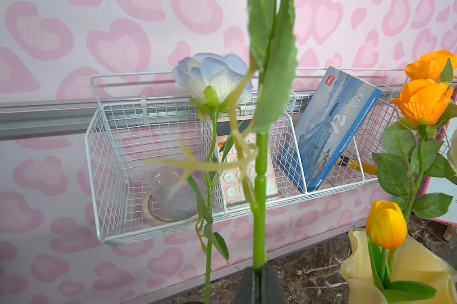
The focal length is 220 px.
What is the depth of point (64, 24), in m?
0.269
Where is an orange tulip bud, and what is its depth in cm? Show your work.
Pixel: (385, 222)
Opposite edges: (380, 246), (395, 203)
Apparent size = sqrt((395 - 380)**2 + (246 - 203)**2) = 46 px
Real size ~ 4.1 cm
Depth = focal length * real size / apparent size = 220 * 4.1 / 46 = 19.6 cm
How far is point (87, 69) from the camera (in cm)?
29.6
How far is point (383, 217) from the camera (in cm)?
20.1
